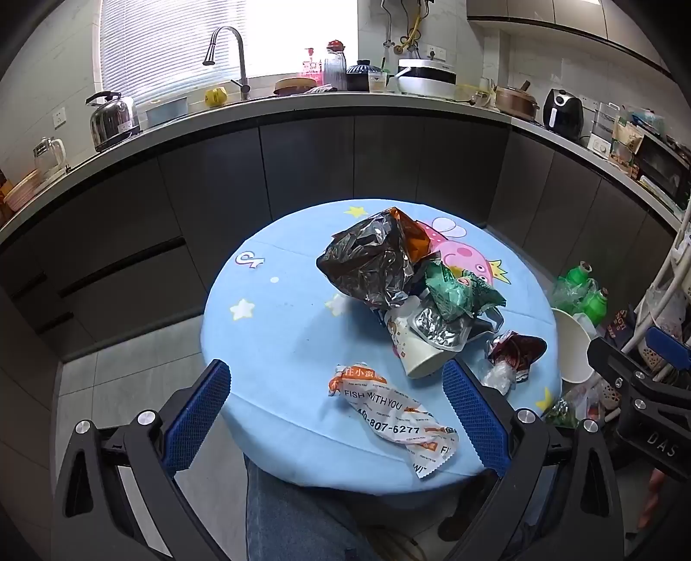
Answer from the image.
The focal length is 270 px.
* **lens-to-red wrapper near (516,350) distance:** 26.7 cm
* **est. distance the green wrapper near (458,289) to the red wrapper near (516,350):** 12.7 cm
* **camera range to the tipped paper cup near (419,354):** 25.4 cm
